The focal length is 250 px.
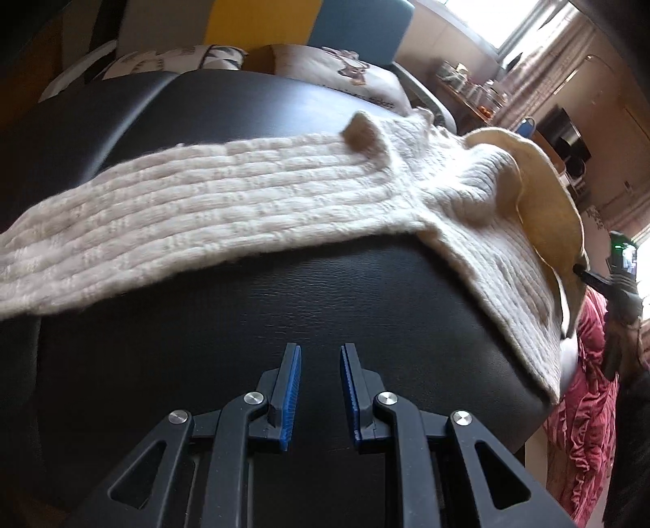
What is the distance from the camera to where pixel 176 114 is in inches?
7.13

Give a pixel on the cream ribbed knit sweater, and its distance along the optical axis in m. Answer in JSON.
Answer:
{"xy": [252, 199], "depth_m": 0.155}

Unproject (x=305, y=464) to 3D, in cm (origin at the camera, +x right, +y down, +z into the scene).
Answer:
(-0.9, 10.1, 11.0)

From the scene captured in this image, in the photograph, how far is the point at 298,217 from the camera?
160mm

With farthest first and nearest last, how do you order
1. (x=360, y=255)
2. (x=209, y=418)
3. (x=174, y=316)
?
1. (x=360, y=255)
2. (x=174, y=316)
3. (x=209, y=418)

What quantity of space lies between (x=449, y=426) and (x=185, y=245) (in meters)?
0.152

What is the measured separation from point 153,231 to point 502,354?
0.307 m

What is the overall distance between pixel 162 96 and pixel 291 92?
166 mm

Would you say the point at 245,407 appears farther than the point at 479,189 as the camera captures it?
No

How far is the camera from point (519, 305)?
0.719 feet

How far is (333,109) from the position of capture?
26.1 centimetres

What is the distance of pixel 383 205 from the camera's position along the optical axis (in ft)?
0.636

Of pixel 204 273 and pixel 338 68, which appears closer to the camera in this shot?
pixel 204 273

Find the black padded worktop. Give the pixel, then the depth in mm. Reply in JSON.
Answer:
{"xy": [284, 296], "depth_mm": 147}

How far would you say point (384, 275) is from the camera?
0.179m

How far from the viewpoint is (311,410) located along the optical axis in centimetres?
12.5

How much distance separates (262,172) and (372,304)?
4.86 inches

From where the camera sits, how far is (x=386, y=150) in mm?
217

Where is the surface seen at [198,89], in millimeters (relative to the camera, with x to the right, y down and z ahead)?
(-150, -236, 209)
